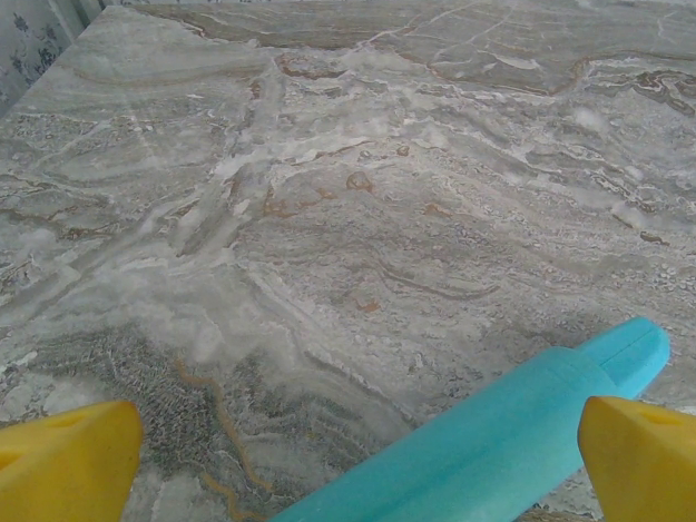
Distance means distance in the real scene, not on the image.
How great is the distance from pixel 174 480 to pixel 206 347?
0.159 ft

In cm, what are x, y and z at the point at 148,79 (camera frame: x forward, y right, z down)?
(30.3, -13.9, -12.7)

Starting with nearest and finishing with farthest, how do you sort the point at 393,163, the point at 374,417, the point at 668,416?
the point at 668,416, the point at 374,417, the point at 393,163

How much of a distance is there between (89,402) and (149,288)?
52mm

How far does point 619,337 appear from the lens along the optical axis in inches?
5.54

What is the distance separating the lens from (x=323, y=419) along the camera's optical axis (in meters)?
0.154

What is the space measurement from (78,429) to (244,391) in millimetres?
87

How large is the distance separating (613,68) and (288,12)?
246 mm

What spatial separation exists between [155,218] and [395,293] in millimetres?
127

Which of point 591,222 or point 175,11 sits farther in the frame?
point 175,11

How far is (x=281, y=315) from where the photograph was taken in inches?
7.13

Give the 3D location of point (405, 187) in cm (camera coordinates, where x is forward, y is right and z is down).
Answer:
(22.3, 3.0, -3.7)

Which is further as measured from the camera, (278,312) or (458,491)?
(278,312)

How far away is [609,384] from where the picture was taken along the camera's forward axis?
0.125m

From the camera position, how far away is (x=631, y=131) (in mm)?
241

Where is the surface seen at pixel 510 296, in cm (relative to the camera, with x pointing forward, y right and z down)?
(18.0, 6.7, 1.5)

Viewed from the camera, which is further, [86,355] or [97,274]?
[97,274]

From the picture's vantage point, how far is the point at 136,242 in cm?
21.0

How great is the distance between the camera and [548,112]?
25.5 centimetres

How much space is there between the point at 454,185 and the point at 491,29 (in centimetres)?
17.4

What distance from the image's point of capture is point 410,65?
296 millimetres

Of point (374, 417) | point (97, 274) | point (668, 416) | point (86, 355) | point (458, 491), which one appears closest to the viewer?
point (668, 416)

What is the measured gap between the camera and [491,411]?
12.2 centimetres
